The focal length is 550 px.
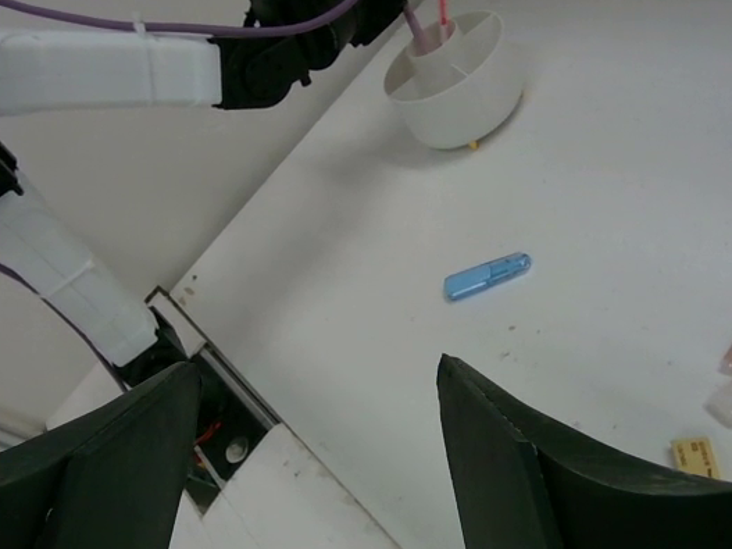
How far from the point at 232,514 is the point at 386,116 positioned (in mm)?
572

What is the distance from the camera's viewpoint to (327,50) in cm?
49.4

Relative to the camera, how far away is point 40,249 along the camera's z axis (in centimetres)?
43.8

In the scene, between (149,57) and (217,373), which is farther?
(217,373)

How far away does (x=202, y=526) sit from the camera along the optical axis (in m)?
0.547

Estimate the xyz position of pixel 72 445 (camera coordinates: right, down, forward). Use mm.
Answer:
(-47, 28, 84)

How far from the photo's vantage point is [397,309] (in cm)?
58.2

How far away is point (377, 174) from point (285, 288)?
195 millimetres

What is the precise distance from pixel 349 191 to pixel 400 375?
31.2 centimetres

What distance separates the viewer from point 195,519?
0.557m

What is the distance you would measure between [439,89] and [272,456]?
44.3 centimetres

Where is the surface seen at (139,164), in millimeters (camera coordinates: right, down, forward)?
(-329, -159, 786)

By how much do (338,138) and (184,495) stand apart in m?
0.547

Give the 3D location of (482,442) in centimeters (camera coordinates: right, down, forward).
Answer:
(2.2, 3.2, 10.4)

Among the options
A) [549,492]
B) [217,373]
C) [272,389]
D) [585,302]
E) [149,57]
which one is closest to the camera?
[549,492]

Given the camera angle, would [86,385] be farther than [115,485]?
Yes

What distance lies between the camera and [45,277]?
449mm

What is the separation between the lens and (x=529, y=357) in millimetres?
471

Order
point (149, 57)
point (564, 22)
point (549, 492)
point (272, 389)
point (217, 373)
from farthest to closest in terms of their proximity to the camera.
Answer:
point (564, 22)
point (217, 373)
point (272, 389)
point (149, 57)
point (549, 492)

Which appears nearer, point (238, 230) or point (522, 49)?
point (522, 49)

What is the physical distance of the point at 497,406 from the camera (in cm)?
10.5

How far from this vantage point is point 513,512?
86 millimetres

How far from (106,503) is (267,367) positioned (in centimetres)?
56.0
